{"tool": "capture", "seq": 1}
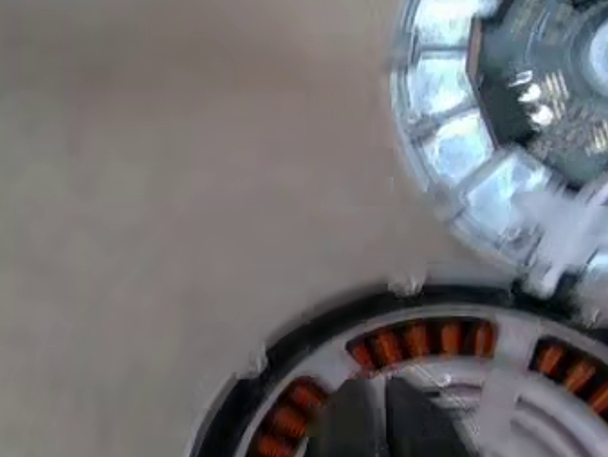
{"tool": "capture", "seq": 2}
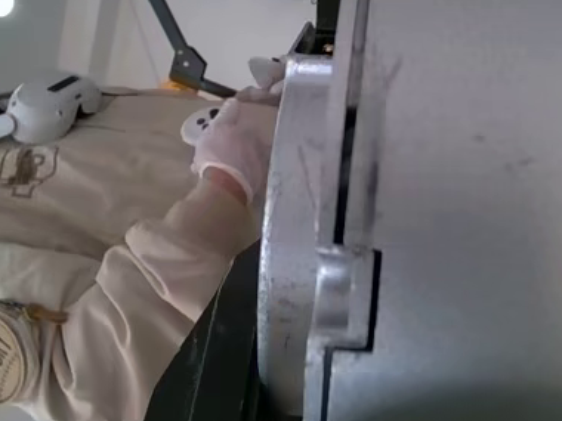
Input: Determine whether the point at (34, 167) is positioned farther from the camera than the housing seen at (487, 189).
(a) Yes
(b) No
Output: a
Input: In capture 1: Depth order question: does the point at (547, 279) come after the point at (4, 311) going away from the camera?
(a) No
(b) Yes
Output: a
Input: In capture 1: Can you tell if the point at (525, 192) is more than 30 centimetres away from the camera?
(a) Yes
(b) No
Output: b
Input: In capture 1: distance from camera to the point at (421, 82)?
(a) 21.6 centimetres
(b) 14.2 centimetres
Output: b
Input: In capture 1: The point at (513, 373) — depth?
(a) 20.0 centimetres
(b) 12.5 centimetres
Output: b
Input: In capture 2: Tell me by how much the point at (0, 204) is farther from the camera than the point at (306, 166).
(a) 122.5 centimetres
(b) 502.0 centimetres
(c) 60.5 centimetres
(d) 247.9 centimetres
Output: c
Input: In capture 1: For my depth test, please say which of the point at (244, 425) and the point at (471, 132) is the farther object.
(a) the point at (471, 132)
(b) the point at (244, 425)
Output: a
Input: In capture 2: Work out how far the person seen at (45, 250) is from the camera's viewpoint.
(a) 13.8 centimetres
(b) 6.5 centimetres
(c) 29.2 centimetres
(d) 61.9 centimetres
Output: d
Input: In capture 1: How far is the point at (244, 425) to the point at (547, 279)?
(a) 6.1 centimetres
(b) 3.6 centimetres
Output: a
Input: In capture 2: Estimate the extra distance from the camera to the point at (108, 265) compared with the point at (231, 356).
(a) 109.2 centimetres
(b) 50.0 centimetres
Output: b
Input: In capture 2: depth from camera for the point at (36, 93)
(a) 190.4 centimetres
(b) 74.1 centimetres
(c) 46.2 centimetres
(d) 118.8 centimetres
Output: b
